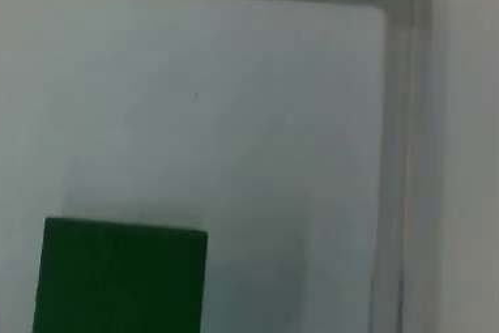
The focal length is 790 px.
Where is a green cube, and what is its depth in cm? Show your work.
Location: (119, 286)
Edges: (37, 298), (200, 313)
Apparent size = sqrt((200 - 37)^2 + (313 - 298)^2) = 164 px
Real size: about 4.8 cm
Depth = focal length * real size / apparent size = 790 * 4.8 / 164 = 23.1 cm
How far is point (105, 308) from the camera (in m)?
0.233
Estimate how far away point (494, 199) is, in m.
0.287
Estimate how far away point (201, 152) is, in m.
0.293
